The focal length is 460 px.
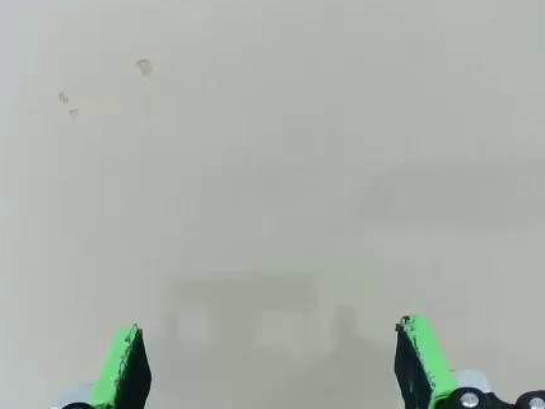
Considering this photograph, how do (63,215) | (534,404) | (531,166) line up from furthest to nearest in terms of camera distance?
(63,215) → (531,166) → (534,404)

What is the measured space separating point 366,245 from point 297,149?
2.57 inches

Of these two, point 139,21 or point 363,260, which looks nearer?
point 363,260

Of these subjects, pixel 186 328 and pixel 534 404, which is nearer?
pixel 534 404

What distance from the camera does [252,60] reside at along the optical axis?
0.270 meters

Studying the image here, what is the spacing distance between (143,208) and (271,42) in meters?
0.126

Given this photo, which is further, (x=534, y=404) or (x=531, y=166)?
(x=531, y=166)

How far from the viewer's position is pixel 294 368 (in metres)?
0.242

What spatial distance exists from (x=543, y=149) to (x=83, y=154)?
0.281 metres

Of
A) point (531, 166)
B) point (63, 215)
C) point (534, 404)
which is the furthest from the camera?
point (63, 215)

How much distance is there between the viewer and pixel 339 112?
0.259 metres

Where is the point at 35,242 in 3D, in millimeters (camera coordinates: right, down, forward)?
(-154, 24, 272)

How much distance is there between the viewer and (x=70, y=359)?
0.848ft

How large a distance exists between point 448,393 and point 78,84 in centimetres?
28.2

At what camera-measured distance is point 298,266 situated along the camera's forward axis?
25.0cm

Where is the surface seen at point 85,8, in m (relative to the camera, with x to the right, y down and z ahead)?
(-0.132, -0.141, 0.293)

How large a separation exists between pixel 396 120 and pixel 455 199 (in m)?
0.055

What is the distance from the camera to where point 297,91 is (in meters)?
0.264

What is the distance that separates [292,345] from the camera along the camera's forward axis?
244 mm

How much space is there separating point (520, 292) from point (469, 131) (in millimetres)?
96

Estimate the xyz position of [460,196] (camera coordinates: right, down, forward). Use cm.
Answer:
(10.4, -0.5, 24.4)

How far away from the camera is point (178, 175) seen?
0.266 m

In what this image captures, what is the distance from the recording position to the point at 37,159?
0.919 ft
